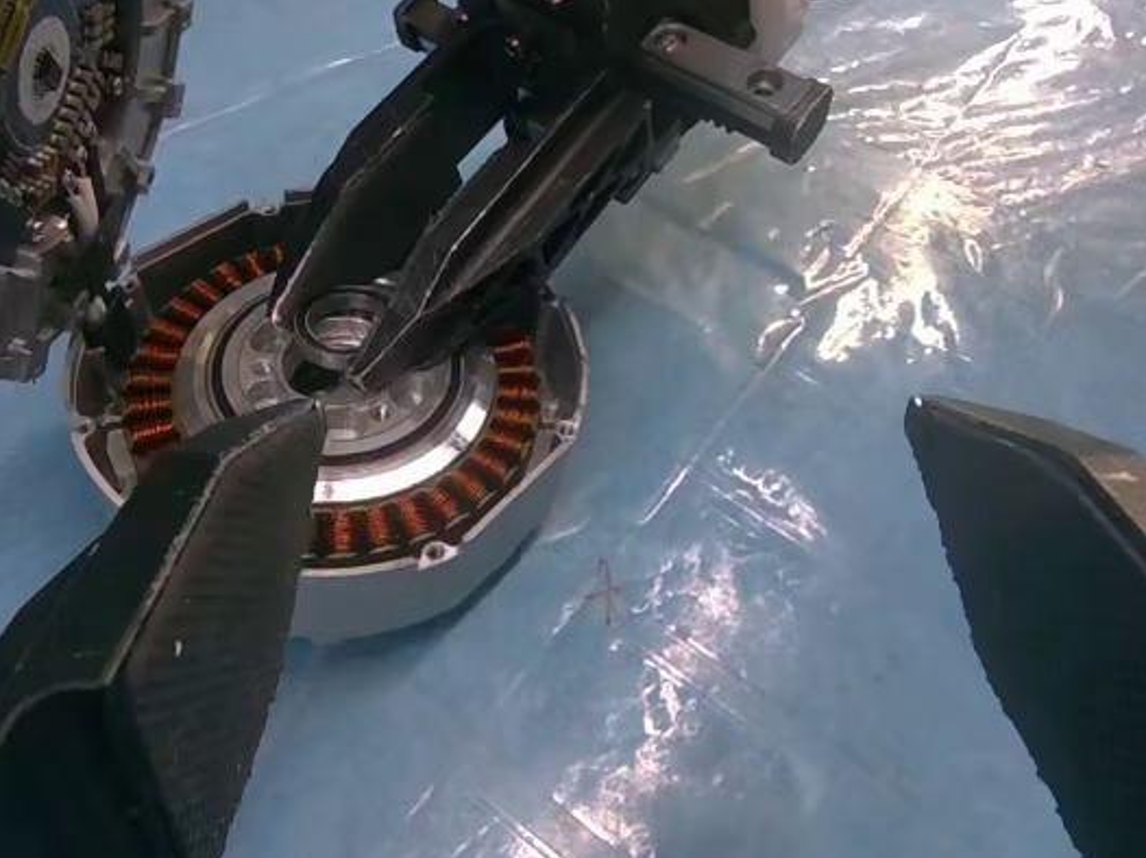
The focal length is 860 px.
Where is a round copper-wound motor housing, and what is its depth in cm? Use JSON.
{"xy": [441, 464], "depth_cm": 15.2}
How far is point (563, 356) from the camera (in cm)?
16.8
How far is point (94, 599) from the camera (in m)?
0.063
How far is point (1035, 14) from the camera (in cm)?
39.7
